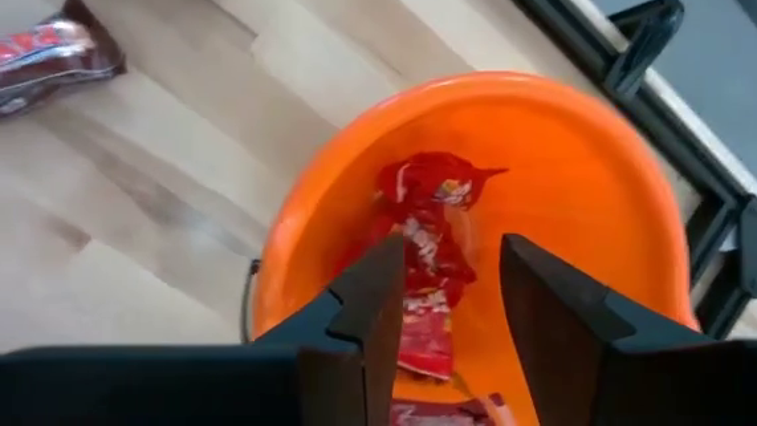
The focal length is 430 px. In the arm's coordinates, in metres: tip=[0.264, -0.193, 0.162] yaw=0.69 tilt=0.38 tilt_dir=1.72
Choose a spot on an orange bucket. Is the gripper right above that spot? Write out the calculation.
Orange bucket: at (581, 195)
Spot straight below the gripper: (392, 207)
Offset right in the picture ≈ 0.082 m
Offset up in the picture ≈ 0.009 m
Picture right, in the arm's axes = (cos(yaw), sin(yaw)) = (cos(0.69), sin(0.69)) = (0.771, 0.637)
Picture up, in the arm's axes = (-sin(yaw), cos(yaw)) = (-0.637, 0.771)
Move = offset right × picture right + offset up × picture up = 0.082 × (0.771, 0.637) + 0.009 × (-0.637, 0.771) = (0.057, 0.059) m
New position = tip + move = (0.264, -0.193) + (0.057, 0.059) = (0.321, -0.134) m
Distance to move = √(0.057² + 0.059²) = 0.082 m
Lined up (within 0.02 m)? 0.082 ≥ 0.02, so no
